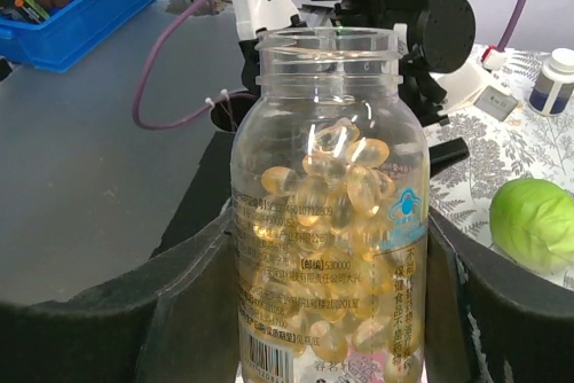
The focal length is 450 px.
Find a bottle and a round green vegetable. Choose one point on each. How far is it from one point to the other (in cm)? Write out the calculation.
Bottle: at (331, 155), depth ≈ 9.7 cm
Round green vegetable: at (540, 226), depth ≈ 41.5 cm
Gap across the image ≈ 20.0 cm
Depth gap = 41.5 − 9.7 = 31.8 cm
Distance = √(gap across the image² + depth gap²) = √(20.0² + 31.8²) = 37.6 cm
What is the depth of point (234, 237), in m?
0.112
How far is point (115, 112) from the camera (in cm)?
64.6
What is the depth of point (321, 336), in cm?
9.9
